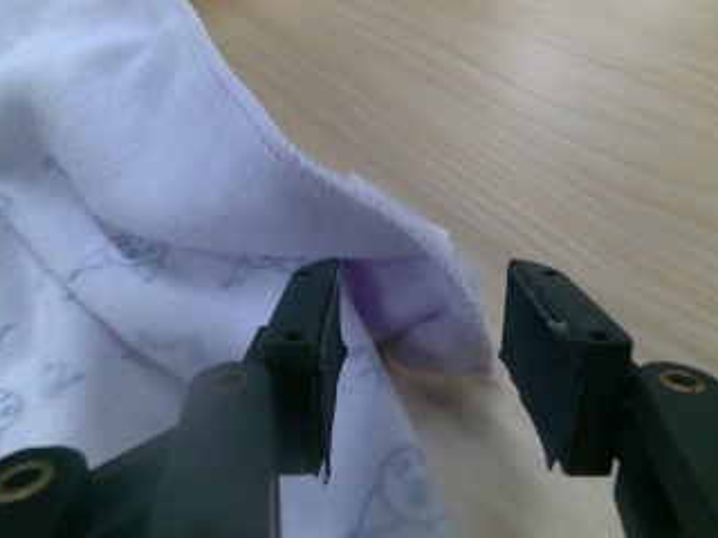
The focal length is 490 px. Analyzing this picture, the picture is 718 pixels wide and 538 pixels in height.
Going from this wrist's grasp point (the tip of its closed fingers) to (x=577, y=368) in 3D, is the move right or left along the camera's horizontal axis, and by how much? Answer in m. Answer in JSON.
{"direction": "right", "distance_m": 0.018}

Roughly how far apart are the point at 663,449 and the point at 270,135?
112 millimetres

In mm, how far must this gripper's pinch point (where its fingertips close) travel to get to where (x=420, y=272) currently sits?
25

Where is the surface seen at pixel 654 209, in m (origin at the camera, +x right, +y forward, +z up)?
(0.110, 0.177, 0.022)

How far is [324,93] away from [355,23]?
2.65 inches

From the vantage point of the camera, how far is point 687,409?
0.060 m

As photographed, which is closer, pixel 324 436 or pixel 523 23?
pixel 324 436

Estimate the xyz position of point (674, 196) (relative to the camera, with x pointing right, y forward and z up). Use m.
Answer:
(0.119, 0.178, 0.028)

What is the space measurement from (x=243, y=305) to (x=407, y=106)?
0.437 ft

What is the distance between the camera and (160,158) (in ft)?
0.543

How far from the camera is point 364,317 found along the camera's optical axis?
0.531 feet

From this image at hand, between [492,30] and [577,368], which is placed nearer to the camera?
[577,368]

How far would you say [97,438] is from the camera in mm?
160

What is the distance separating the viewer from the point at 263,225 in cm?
15.1

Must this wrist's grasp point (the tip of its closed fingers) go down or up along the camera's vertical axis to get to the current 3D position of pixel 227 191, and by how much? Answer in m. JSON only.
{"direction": "up", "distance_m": 0.030}

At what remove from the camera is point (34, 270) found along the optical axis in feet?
0.641

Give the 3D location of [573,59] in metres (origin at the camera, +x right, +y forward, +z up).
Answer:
(0.106, 0.234, 0.103)

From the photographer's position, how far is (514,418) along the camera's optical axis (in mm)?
146

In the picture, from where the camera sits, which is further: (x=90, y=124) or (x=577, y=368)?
(x=90, y=124)

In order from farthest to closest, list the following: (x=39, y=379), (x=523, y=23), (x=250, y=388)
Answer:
(x=523, y=23)
(x=39, y=379)
(x=250, y=388)

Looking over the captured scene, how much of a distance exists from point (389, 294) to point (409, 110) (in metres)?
0.124

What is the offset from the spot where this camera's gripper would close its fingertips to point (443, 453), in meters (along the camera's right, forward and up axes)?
(0.011, 0.033, -0.049)

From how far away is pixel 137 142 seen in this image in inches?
6.68

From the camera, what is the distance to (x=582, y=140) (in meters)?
0.203

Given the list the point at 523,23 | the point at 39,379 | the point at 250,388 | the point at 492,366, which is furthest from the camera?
the point at 523,23

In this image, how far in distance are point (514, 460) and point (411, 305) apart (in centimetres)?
5.4

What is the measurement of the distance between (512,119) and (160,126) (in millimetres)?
148
